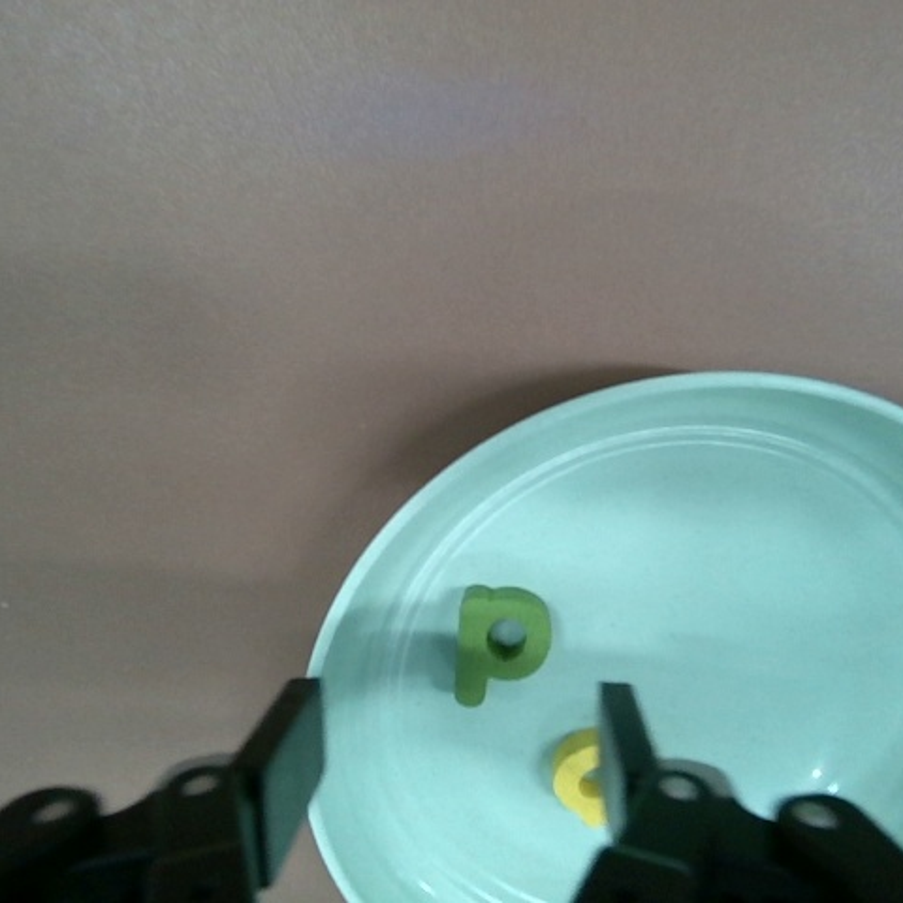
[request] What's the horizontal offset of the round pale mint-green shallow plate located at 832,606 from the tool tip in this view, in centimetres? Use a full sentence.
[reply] For the fingers to line up with the round pale mint-green shallow plate located at 832,606, the hand should shift 9.8 centimetres to the right.
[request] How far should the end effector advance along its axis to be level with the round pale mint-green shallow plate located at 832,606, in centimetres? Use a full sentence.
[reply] The round pale mint-green shallow plate located at 832,606 lies ahead of the gripper tips, along the gripper axis, by 3.3 centimetres.
